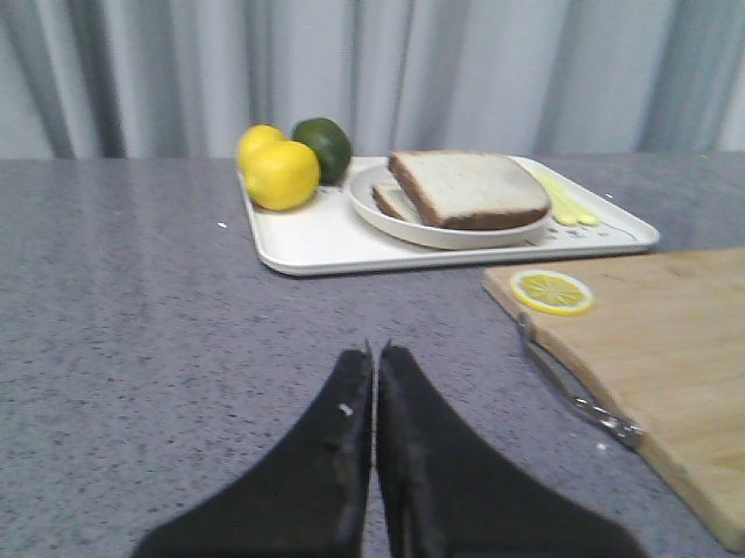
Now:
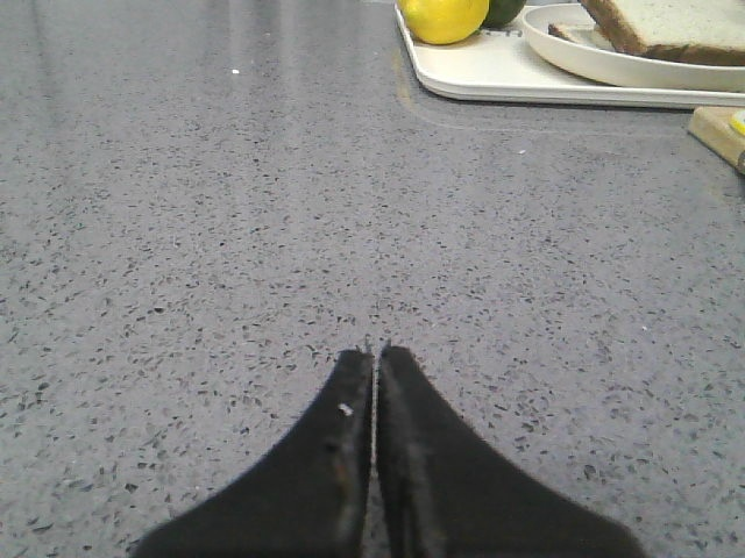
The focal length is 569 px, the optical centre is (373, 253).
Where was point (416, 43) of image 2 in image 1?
[258, 212]
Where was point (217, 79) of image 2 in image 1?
[67, 279]
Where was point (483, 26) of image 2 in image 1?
[318, 185]
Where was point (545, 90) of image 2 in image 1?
[370, 262]
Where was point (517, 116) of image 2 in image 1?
[348, 289]
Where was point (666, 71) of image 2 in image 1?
[461, 238]
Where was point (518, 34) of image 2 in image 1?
[350, 189]
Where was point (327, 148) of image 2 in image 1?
[179, 353]
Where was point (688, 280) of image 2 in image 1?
hidden
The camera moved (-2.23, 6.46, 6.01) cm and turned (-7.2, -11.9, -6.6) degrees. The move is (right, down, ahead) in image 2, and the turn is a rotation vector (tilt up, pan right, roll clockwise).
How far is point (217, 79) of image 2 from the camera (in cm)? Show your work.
Same point in image 1: (67, 279)
Lens distortion: small
Corrected for the turn = (67, 279) rotated by (7.2, 11.9, 6.6) degrees = (208, 182)
Parallax in y = 182 - 79 = 103 px
Pixels from centre = 182 - 253 = -71 px
Depth = (focal length * move down - pixels from centre * move ahead) / parallax = (569 * 6.46 - (-71) * 6.01) / 103 = (3675.74 - (-426.71)) / 103 = 4102.45 / 103 = 39.8 cm
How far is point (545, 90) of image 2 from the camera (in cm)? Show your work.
Same point in image 1: (370, 262)
Lens distortion: small
Corrected for the turn = (370, 262) rotated by (7.2, 11.9, 6.6) degrees = (493, 196)
Parallax in y = 196 - 90 = 106 px
Pixels from centre = 196 - 253 = -57 px
Depth = (focal length * move down - pixels from centre * move ahead) / parallax = (569 * 6.46 - (-57) * 6.01) / 106 = (3675.74 - (-342.57)) / 106 = 4018.31 / 106 = 37.9 cm
